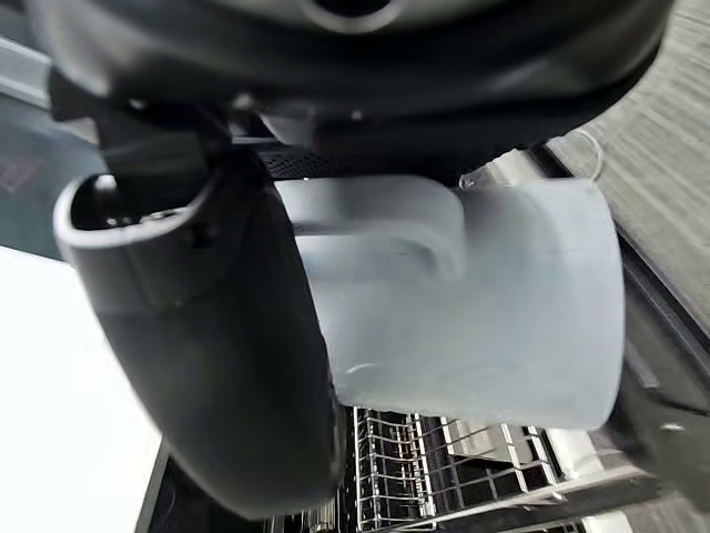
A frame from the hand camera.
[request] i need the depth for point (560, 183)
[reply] 9.1 centimeters
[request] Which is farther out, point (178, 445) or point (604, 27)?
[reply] Point (178, 445)
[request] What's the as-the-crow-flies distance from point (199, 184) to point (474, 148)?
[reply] 4.8 centimeters
